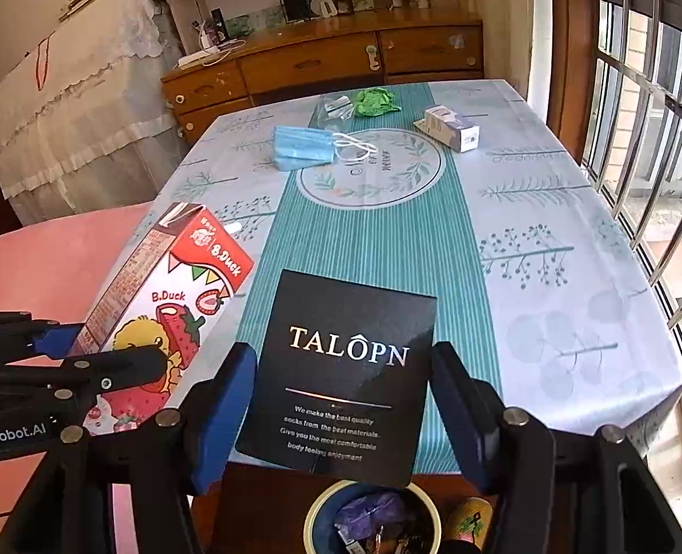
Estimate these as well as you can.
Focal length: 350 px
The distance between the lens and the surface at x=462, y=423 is 8.4 centimetres.
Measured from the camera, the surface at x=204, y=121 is 122.0 centimetres away.
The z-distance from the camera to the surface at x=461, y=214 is 36.6 centimetres.
